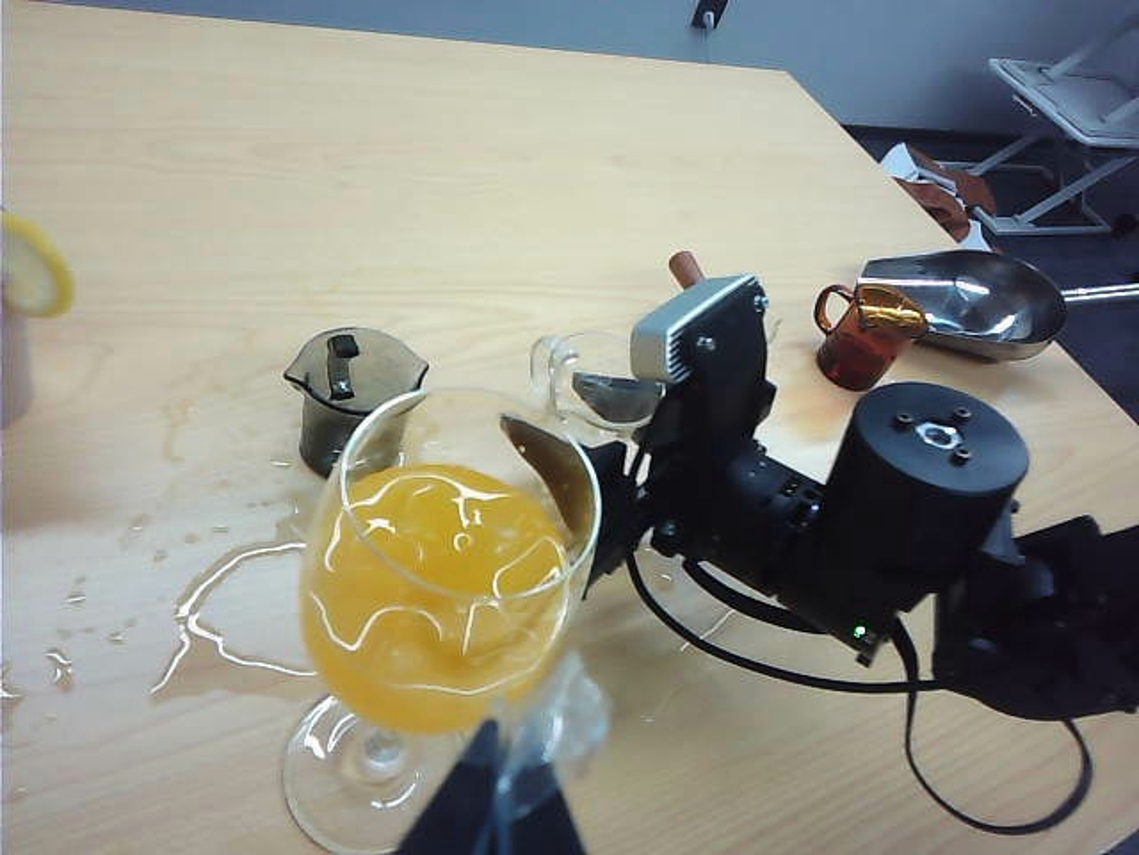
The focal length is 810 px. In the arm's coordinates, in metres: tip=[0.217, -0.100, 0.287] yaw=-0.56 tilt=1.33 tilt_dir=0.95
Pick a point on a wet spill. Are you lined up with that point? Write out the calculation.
Wet spill: at (223, 606)
Spot straight below the gripper: below the image
Gap right in the image ≈ -0.099 m
Gap up in the image ≈ 0.163 m
Image right, in the arm's axes = (cos(yaw), sin(yaw)) = (cos(-0.56), sin(-0.56)) = (0.847, -0.531)
Image up, in the arm's axes = (-sin(yaw), cos(yaw)) = (0.531, 0.847)
Move = gap right × image right + gap up × image up = -0.099 × (0.847, -0.531) + 0.163 × (0.531, 0.847) = (0.003, 0.191) m
New position = tip + move = (0.217, -0.100) + (0.003, 0.191) = (0.220, 0.091) m
Length of the move = √(0.003² + 0.191²) = 0.191 m
Lined up (within 0.02 m)? 0.191 ≥ 0.02, so no
